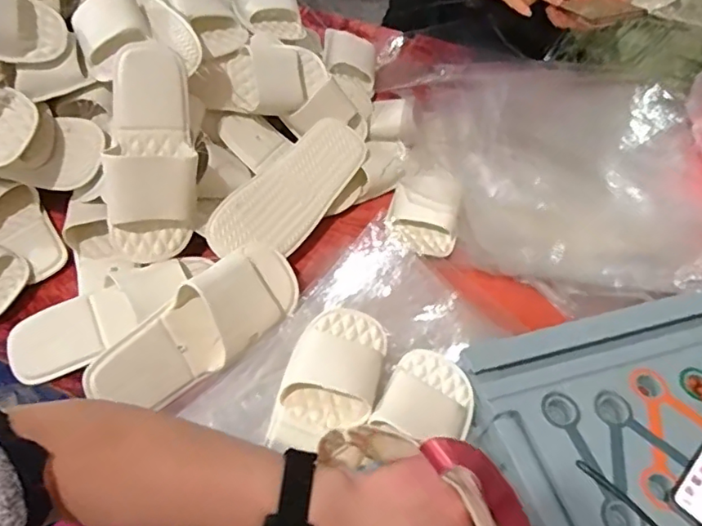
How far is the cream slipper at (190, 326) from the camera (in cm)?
64.7
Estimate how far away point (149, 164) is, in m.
0.68
